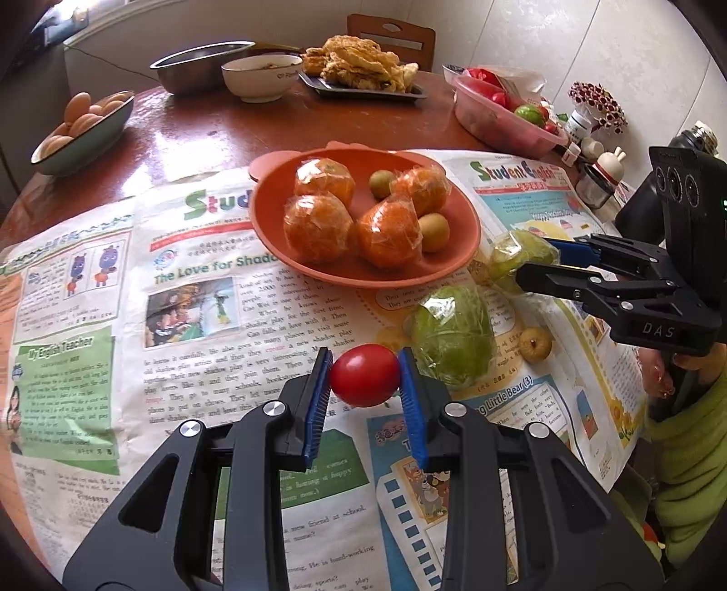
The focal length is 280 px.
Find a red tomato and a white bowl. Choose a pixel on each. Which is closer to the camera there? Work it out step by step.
Red tomato: pixel (364, 376), depth: about 10.4 cm
White bowl: pixel (251, 82), depth: about 25.9 cm
Comparison: 10.4 < 25.9
Closer: red tomato
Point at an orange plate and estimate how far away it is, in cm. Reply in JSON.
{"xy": [352, 157], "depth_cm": 21.1}
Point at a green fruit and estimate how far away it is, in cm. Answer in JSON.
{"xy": [453, 337], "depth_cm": 12.0}
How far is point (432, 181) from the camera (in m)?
0.177
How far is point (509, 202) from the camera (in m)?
0.265
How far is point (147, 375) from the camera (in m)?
0.112
